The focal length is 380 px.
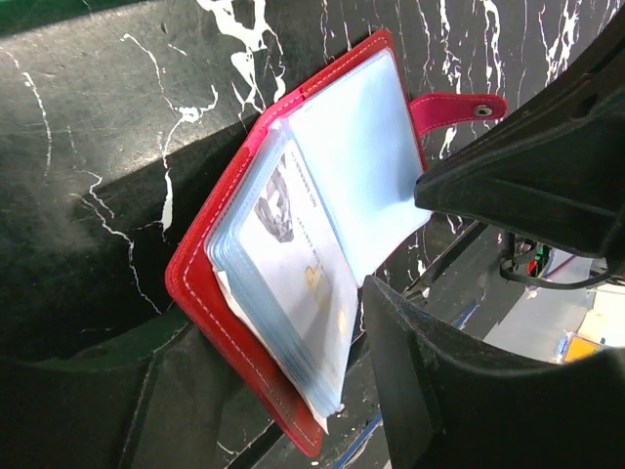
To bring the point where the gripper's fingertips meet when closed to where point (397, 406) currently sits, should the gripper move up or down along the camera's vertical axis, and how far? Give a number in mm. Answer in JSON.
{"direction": "down", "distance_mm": 25}

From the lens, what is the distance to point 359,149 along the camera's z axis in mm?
172

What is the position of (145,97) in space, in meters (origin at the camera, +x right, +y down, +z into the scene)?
(-0.048, -0.043, 0.115)

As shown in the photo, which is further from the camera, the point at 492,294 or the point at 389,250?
the point at 492,294

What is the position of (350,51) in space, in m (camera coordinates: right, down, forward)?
(0.019, -0.079, 0.162)

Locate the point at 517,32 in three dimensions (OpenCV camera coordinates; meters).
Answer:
(0.146, -0.141, 0.261)

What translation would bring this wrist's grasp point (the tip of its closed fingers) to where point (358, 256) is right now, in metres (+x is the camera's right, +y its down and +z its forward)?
(0.028, -0.009, 0.040)

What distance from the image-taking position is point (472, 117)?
196 millimetres

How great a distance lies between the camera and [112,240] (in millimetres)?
119

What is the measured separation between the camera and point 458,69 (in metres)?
0.224

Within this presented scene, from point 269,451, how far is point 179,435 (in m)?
0.140

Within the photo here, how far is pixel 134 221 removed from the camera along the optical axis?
122 millimetres

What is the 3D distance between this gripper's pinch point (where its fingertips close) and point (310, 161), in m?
0.049

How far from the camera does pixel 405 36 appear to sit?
0.610 feet

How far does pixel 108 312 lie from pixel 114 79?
0.072 metres

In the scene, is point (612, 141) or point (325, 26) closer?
point (612, 141)

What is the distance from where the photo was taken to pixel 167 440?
0.074m

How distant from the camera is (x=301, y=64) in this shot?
0.490 ft

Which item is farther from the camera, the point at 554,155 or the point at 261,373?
the point at 554,155

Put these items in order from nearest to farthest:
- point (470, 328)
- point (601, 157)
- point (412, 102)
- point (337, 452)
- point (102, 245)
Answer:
1. point (102, 245)
2. point (601, 157)
3. point (412, 102)
4. point (337, 452)
5. point (470, 328)

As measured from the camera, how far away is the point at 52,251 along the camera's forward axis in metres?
0.109

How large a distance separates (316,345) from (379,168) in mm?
91

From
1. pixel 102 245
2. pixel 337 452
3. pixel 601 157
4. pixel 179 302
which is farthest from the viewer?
pixel 337 452

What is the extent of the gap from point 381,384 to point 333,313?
4.3 cm

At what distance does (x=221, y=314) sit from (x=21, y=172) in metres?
0.064

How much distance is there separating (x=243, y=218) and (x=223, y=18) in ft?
0.231

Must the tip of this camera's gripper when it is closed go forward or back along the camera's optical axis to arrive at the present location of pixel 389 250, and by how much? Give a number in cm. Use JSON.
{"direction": "forward", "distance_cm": 5.5}
